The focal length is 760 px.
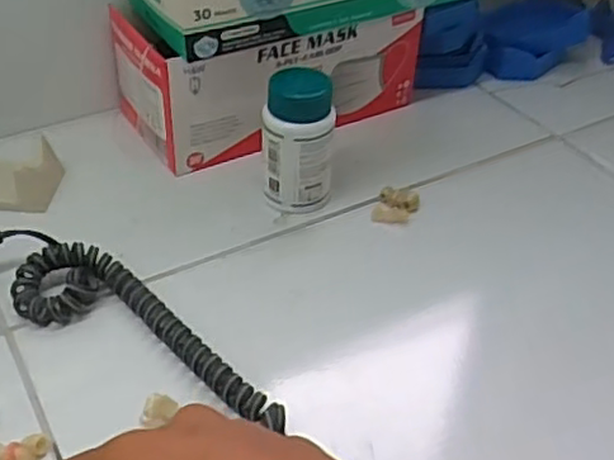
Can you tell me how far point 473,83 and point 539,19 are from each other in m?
0.072

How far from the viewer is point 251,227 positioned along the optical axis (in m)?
0.473

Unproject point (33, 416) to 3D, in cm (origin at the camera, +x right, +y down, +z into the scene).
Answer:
(-13.1, 9.0, 35.6)

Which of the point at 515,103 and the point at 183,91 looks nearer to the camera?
the point at 183,91

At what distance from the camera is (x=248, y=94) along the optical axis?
0.499 metres

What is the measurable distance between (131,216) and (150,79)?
8.8 cm

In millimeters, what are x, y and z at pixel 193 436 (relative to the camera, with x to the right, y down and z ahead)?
(-39, 71, 260)

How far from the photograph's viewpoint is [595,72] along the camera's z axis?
0.647m

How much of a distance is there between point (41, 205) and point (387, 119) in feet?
0.845

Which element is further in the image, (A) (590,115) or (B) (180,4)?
(A) (590,115)

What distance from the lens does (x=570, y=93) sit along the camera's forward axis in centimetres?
62.6

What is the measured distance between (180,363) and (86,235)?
11.7 centimetres

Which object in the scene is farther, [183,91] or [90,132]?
[90,132]

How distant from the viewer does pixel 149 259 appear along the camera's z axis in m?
0.444

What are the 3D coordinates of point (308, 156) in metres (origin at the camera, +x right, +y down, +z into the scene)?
(0.001, -0.045, 0.462)

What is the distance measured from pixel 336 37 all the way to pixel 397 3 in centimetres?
4.5

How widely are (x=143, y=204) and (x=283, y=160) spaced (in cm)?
9.8

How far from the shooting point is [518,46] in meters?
0.615

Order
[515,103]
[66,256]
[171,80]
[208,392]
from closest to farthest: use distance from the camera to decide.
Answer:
1. [208,392]
2. [66,256]
3. [171,80]
4. [515,103]

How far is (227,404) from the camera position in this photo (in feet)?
1.177

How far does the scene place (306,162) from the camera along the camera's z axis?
1.515ft

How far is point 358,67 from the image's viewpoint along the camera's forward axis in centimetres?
53.9

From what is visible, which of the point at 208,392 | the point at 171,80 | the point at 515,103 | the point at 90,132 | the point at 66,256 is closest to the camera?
the point at 208,392
